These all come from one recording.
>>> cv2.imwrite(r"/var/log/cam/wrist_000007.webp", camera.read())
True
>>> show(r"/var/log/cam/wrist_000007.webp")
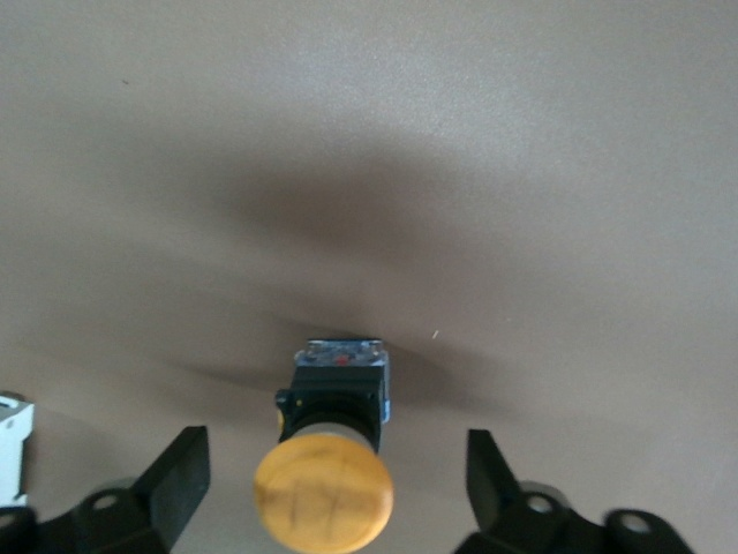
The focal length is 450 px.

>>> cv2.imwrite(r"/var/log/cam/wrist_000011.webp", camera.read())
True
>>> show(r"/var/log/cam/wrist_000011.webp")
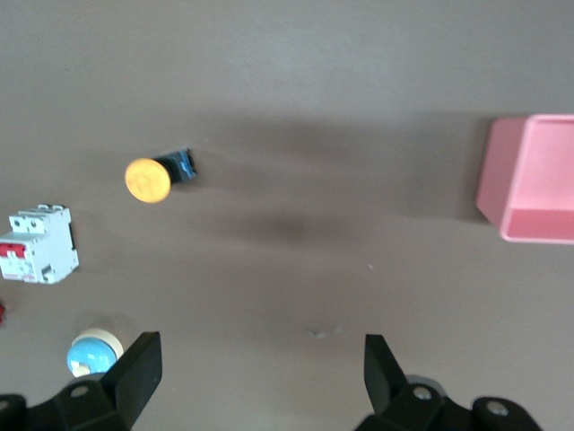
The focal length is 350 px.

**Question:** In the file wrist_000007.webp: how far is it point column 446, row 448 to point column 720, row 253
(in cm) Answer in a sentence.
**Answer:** The estimated distance from point column 720, row 253 to point column 446, row 448 is 14.2 centimeters.

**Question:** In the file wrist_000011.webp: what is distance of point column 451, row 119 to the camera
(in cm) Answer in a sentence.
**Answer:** Measured from the camera, point column 451, row 119 is 34.6 centimeters away.

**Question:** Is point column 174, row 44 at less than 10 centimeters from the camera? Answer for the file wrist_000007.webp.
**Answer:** no

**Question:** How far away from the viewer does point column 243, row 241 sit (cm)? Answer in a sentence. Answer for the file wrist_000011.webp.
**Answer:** The distance from the camera to point column 243, row 241 comes out to 40.0 centimeters.

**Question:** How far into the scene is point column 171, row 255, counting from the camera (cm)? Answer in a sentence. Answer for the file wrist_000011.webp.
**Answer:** The depth of point column 171, row 255 is 41.0 centimeters.

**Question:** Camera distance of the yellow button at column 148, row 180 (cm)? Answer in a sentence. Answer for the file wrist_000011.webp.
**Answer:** Seen from the camera, the yellow button at column 148, row 180 lies at a depth of 29.9 centimeters.

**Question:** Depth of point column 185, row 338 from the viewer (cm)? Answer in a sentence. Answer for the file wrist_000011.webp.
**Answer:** The depth of point column 185, row 338 is 44.9 centimeters.

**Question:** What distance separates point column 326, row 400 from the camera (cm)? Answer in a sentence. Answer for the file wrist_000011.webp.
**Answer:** The range from the camera to point column 326, row 400 is 47.2 centimeters.

